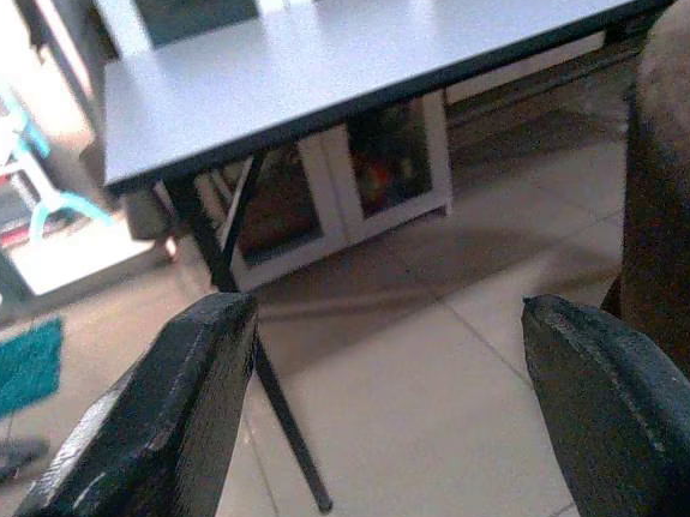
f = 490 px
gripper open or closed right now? open
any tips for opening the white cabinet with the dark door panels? pull gently by the door frame
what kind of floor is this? It's a light tiled floor with visible grout lines.
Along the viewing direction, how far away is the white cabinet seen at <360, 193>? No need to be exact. 1326 millimetres
